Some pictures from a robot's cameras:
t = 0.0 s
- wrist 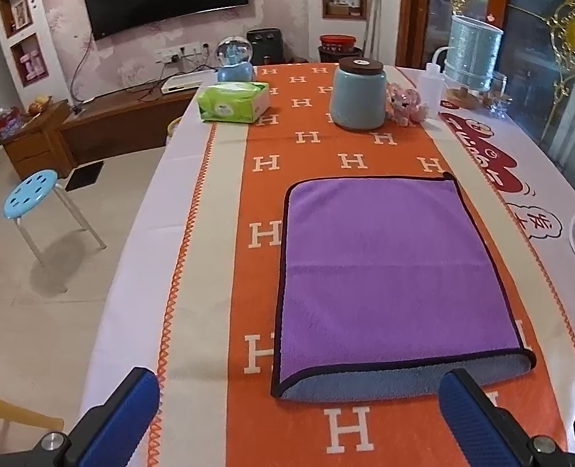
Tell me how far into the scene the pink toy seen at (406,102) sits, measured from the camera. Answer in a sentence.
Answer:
The pink toy seen at (406,102) appears at a camera distance of 25.5 inches.
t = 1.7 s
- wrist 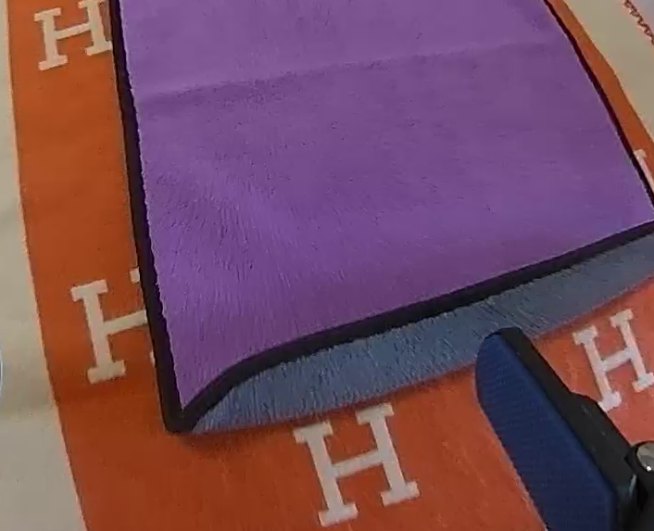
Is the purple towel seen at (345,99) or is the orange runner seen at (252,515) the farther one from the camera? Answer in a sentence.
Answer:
Comparing the purple towel seen at (345,99) with the orange runner seen at (252,515), the object at greater depth is the purple towel.
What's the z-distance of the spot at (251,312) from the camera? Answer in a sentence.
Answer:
The distance from the camera to the spot at (251,312) is 9.8 inches.
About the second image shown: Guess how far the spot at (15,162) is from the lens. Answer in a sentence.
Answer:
The camera's distance to the spot at (15,162) comes out to 10.0 inches.
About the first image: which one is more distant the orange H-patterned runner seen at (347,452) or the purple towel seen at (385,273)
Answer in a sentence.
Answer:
As for the orange H-patterned runner seen at (347,452) and the purple towel seen at (385,273), the farther away is the purple towel.
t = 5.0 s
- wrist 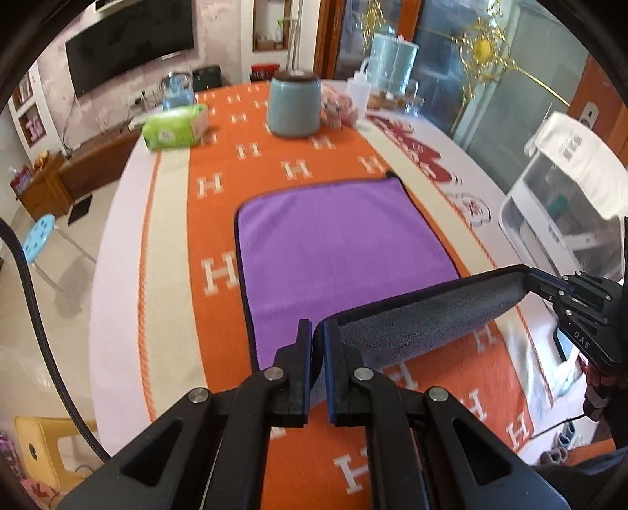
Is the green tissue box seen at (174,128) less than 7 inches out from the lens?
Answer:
Nope.
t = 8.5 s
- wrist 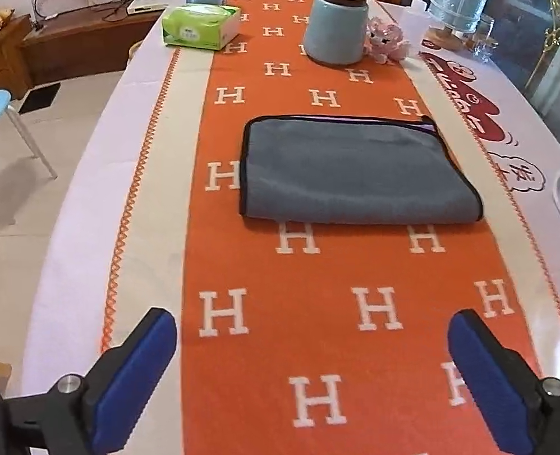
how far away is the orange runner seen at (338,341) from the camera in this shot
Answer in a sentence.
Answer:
The orange runner seen at (338,341) appears at a camera distance of 12.1 inches.
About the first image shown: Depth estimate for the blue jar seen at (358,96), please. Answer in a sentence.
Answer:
Along the camera's viewing axis, the blue jar seen at (358,96) is 23.8 inches out.
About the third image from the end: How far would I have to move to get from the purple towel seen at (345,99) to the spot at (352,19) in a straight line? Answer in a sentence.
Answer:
A straight line from the purple towel seen at (345,99) to the spot at (352,19) would be 2.3 inches long.
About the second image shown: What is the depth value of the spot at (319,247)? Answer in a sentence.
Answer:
In camera coordinates, the spot at (319,247) has a depth of 10.4 inches.
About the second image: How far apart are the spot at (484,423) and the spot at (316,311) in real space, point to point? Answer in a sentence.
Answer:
The distance separating the spot at (484,423) and the spot at (316,311) is roughly 3.8 inches.
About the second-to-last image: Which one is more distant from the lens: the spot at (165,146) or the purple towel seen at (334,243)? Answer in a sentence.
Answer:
Between the spot at (165,146) and the purple towel seen at (334,243), the object deeper in the scene is the spot at (165,146).
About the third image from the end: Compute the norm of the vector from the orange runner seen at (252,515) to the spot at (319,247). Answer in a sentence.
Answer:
A string stretched from the orange runner seen at (252,515) to the spot at (319,247) would measure 4.9 inches.
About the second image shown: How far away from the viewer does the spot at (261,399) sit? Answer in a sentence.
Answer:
The spot at (261,399) lies at roughly 8.9 inches from the camera.
